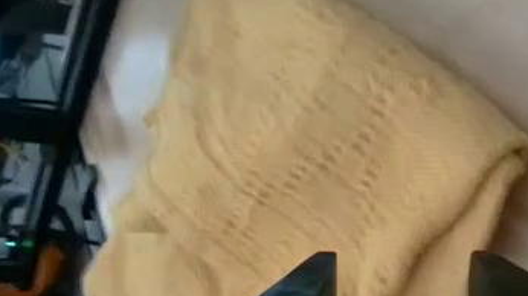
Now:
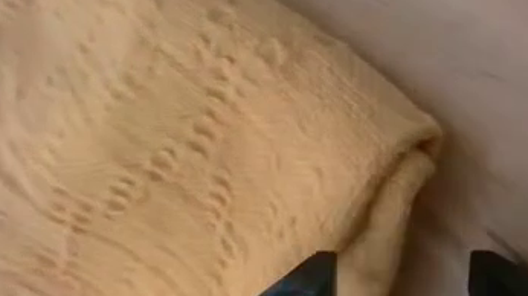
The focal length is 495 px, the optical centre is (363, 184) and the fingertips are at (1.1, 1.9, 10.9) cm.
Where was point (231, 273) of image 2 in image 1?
[368, 240]
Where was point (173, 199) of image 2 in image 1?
[333, 183]
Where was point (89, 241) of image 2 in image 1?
[265, 211]
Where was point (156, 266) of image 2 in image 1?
[311, 232]
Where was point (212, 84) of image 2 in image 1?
[376, 105]
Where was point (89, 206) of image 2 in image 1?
[271, 185]
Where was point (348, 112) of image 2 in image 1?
[469, 128]
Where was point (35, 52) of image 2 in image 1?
[235, 77]
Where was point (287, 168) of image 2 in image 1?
[419, 162]
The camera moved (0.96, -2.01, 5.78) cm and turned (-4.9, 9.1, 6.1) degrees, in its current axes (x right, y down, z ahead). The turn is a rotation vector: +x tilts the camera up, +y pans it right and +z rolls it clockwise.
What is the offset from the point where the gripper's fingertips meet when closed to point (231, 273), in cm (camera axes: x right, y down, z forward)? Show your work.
In image 1: (368, 240)
Lens distortion: small
Without the rotation = (368, 240) rotated by (4.9, -9.1, -6.1) degrees = (293, 201)
Disparity in y = 201 - 273 = -72 px
Pixels from centre = 201 - 184 = 17 px
Depth = (focal length · move down - pixels from centre · move ahead) / disparity = (495 · (-2.01) - 17 · 5.78) / (-72) = (-994.95 - 98.26) / (-72) = -1093.21 / (-72) = 15.2 cm
Right of the camera = (x - centre x) · depth / focal length = (231 - 363) · 15.2 / 495 = -4.1 cm
Down from the camera = (y - centre y) · depth / focal length = (273 - 184) · 15.2 / 495 = 2.7 cm
Offset = (right, down, depth) - fingertips = (-4.1, 2.7, 15.2) - (1.1, 1.9, 10.9) = (-5.2, 0.8, 4.3) cm
Between the fingers? no
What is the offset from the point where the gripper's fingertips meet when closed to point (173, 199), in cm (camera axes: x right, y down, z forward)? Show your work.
In image 1: (333, 183)
Lens distortion: small
Without the rotation = (333, 183) rotated by (4.9, -9.1, -6.1) degrees = (250, 148)
Disparity in x = 250 - 173 = 77 px
Pixels from centre = 250 - 363 = -113 px
Depth = (focal length · move right - pixels from centre · move ahead) / disparity = (495 · 0.96 - (-113) · 5.78) / 77 = (475.2 - (-653.14)) / 77 = 1128.34 / 77 = 14.7 cm
Right of the camera = (x - centre x) · depth / focal length = (173 - 363) · 14.7 / 495 = -5.6 cm
Down from the camera = (y - centre y) · depth / focal length = (199 - 184) · 14.7 / 495 = 0.4 cm
Offset = (right, down, depth) - fingertips = (-5.6, 0.4, 14.7) - (1.1, 1.9, 10.9) = (-6.7, -1.5, 3.8) cm
Between the fingers? no
